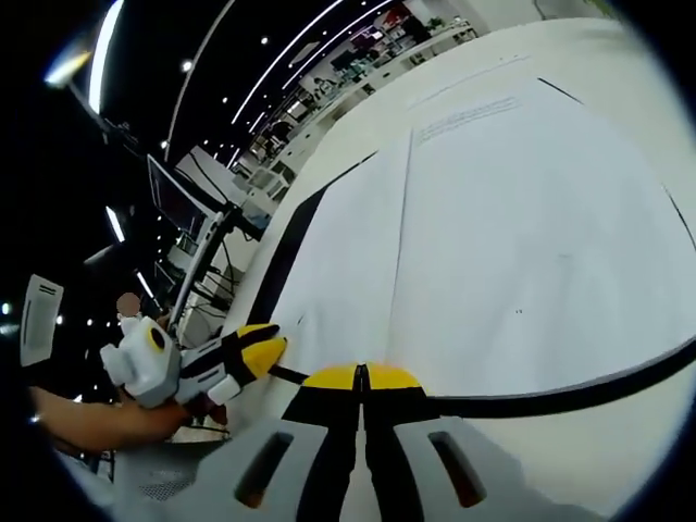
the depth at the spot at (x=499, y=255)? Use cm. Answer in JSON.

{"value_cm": 9.9}

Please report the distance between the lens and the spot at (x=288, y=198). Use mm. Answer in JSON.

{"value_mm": 599}

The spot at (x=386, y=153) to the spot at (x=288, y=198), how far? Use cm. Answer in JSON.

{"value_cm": 40.3}

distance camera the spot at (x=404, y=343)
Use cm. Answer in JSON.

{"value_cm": 11.4}

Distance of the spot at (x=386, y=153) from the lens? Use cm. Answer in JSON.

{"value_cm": 27.0}

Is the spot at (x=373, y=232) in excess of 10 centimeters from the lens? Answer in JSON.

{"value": true}

